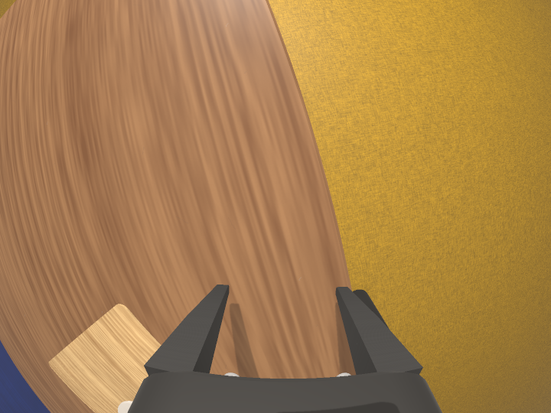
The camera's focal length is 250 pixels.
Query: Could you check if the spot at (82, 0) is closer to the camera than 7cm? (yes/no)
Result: No.
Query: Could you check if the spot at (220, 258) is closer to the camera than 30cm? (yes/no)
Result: Yes.
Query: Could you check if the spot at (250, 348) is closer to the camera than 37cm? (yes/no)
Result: Yes.
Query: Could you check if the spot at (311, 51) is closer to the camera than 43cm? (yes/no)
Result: No.
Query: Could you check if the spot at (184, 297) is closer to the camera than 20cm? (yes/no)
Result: Yes.
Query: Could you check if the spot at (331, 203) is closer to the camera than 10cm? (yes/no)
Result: No.
